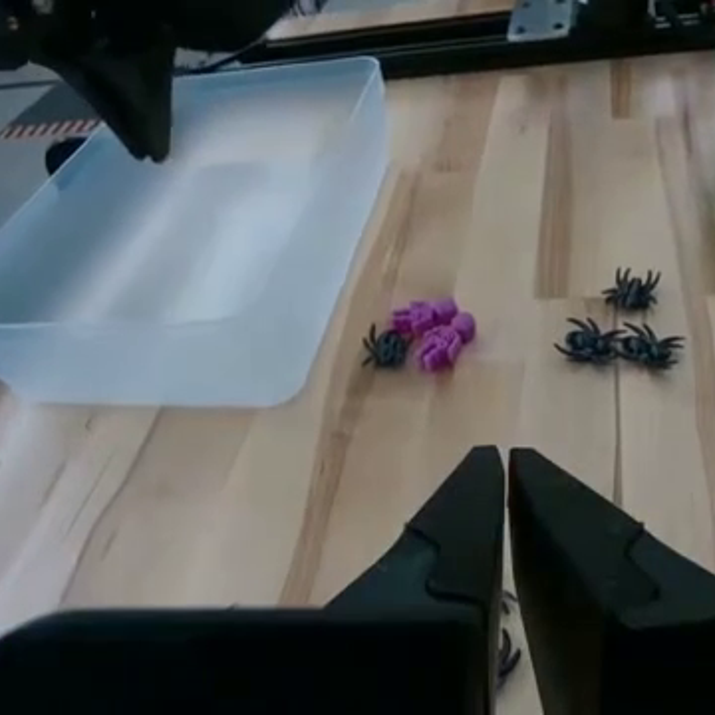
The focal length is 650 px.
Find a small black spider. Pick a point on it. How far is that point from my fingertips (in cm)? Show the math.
Where the fingertips would meet: at (506, 475), depth ≈ 11.0 cm
Small black spider: at (588, 344), depth ≈ 30.8 cm
Ahead = object depth - fingertip depth = 30.8 - 11.0 = 19.8 cm
Right of the fingertips ≈ 5.8 cm
Down from the fingertips ≈ -2.8 cm
Straight-line distance = sqrt(ahead^2 + right^2 + down^2) = sqrt(19.8^2 + 5.8^2 + (-2.8)^2) = 20.8 cm
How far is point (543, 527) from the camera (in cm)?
7.9
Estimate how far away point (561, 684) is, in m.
0.075
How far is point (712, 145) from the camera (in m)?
0.405
